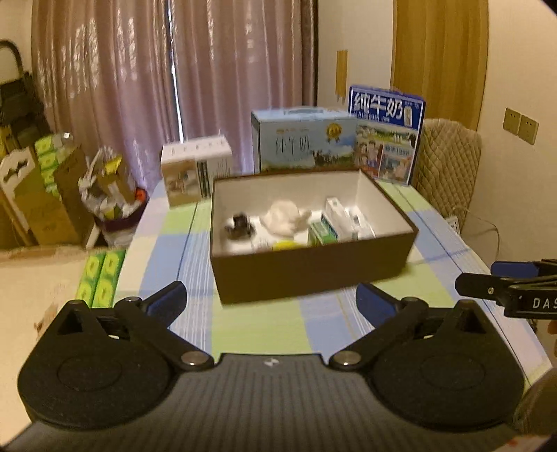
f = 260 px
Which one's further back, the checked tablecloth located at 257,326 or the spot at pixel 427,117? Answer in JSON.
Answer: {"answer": "spot at pixel 427,117"}
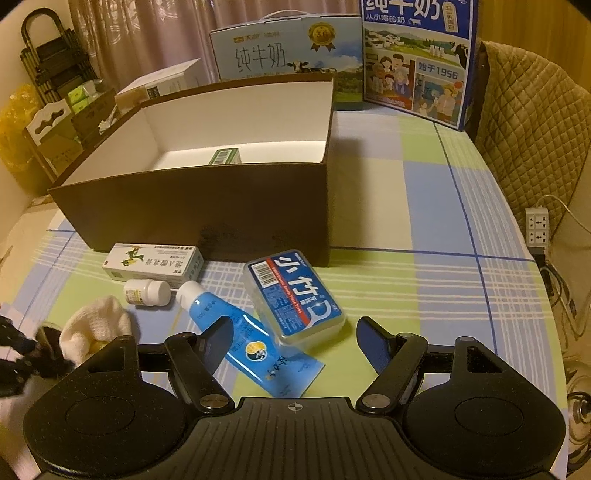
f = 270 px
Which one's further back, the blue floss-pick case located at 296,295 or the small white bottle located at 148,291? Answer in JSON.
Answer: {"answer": "small white bottle"}
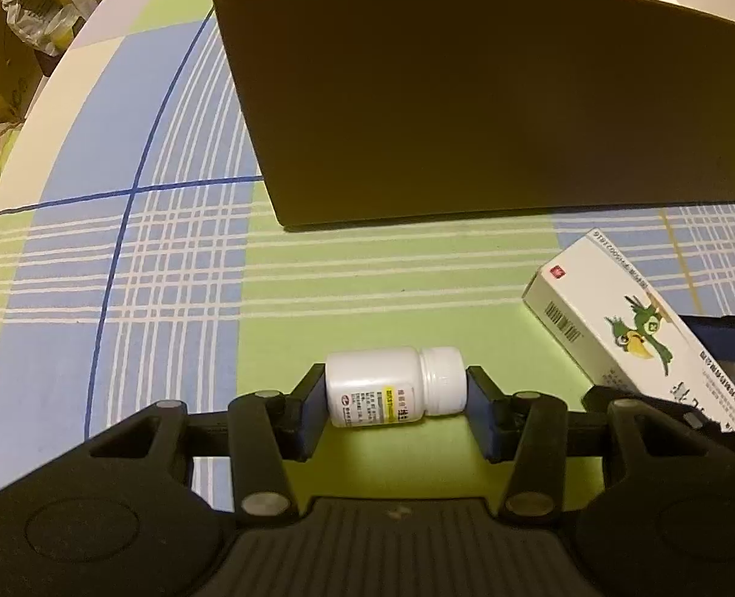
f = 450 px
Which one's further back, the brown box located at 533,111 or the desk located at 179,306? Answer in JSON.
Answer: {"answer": "desk"}
